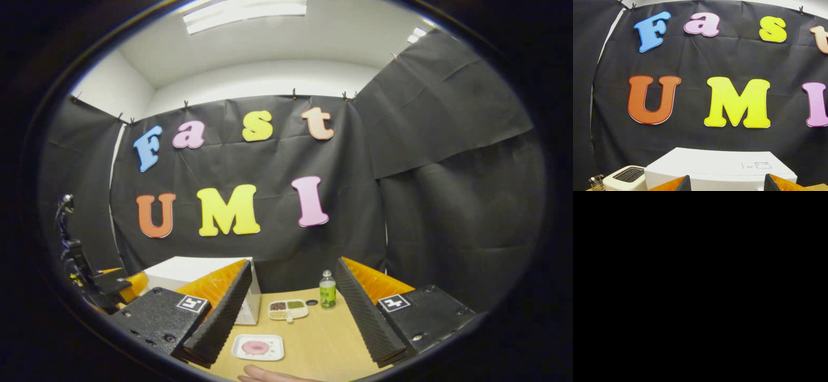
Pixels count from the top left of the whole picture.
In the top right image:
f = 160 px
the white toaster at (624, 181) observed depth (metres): 0.369
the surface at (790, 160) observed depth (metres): 0.621
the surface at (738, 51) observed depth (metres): 0.826
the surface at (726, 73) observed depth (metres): 0.808
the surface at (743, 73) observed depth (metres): 0.793
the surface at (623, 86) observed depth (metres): 0.832
